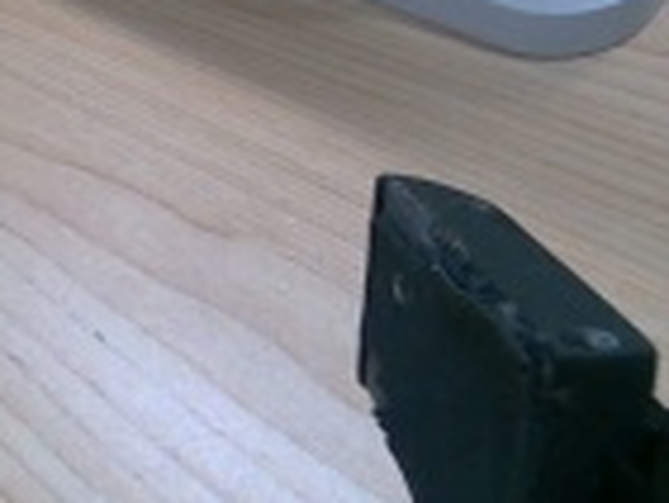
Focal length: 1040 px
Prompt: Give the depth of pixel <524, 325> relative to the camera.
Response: about 8.0 centimetres

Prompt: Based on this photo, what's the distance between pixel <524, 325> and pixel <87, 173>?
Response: about 16.6 centimetres

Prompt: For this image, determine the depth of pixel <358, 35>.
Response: about 24.6 centimetres

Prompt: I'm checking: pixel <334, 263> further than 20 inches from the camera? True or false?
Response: false

